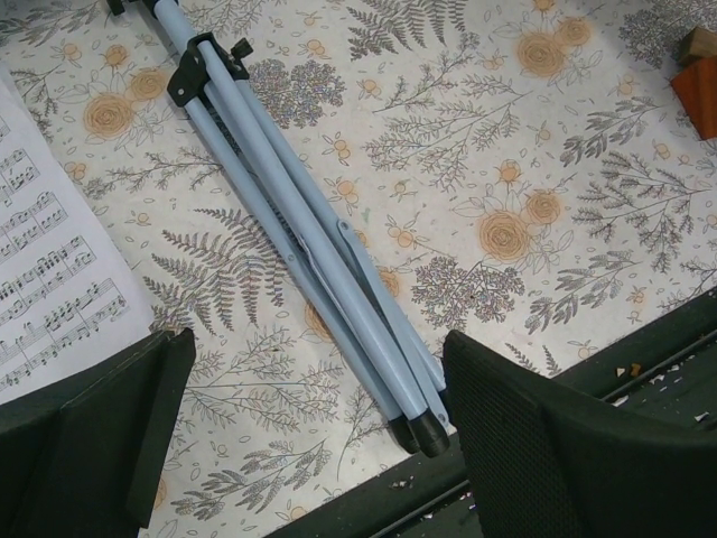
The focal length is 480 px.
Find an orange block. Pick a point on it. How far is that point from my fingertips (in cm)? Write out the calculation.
Where the fingertips would meet: at (311, 335), depth: about 14.9 cm
Orange block: at (700, 84), depth: about 39.1 cm
Forward = object depth - fingertip depth = 39.1 - 14.9 = 24.2 cm
Right of the fingertips: about 31.6 cm
Down from the fingertips: about -17.4 cm
Total distance = sqrt(forward^2 + right^2 + down^2) = sqrt(24.2^2 + 31.6^2 + (-17.4)^2) = 43.4 cm
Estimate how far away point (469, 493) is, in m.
0.33
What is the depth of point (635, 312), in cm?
36.2
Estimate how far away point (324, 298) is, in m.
0.33
